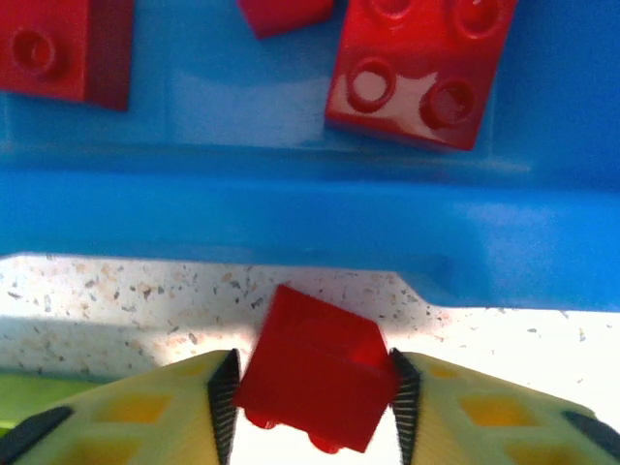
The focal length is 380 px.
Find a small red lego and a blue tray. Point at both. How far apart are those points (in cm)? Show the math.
Small red lego: pixel (417, 65), depth ≈ 7.5 cm
Blue tray: pixel (220, 169), depth ≈ 10.0 cm
Gap in the image plane ≈ 4.8 cm
Depth gap = 10.0 - 7.5 = 2.5 cm
Distance = √(gap in the image plane² + depth gap²) = √(4.8² + 2.5²) = 5.4 cm
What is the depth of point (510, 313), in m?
0.107
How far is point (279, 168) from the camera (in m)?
0.100
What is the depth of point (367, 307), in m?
0.108
